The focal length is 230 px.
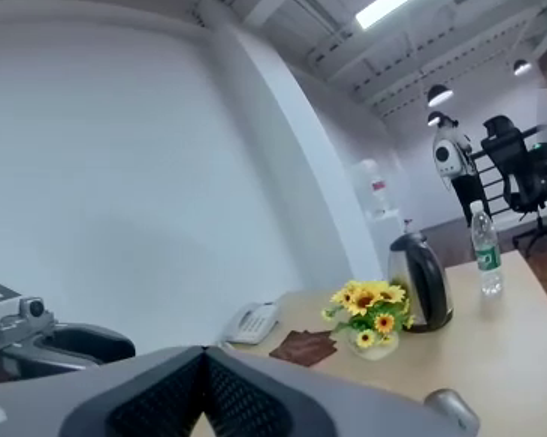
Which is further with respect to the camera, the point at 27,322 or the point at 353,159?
the point at 353,159

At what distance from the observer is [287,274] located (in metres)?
1.275

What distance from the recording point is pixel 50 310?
43.2 cm

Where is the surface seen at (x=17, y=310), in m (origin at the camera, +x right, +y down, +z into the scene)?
(-0.245, 0.089, 0.119)

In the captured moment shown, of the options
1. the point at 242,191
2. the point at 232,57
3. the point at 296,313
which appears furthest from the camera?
the point at 232,57

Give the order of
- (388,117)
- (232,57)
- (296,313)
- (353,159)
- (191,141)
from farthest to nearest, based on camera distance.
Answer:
1. (388,117)
2. (353,159)
3. (232,57)
4. (191,141)
5. (296,313)

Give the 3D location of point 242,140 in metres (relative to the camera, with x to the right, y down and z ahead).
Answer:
(-0.177, -0.490, 1.390)

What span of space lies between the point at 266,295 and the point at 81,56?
1.565 m

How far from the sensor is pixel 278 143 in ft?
4.573

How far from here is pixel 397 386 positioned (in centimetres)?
36.6

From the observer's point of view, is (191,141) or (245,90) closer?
(191,141)

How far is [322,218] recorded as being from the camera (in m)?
1.349

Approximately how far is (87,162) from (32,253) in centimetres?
40.1

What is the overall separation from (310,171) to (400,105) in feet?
17.124

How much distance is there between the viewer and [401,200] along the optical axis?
14.821 feet

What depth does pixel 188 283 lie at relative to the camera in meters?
0.822

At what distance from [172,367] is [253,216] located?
45.22 inches

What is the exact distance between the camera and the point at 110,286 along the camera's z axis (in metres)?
0.602

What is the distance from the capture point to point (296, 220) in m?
1.423

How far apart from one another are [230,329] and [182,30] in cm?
193.3

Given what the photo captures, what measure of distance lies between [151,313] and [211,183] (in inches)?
26.26

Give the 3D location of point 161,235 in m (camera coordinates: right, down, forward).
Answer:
(-0.432, 0.061, 0.807)

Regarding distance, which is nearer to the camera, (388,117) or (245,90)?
(245,90)
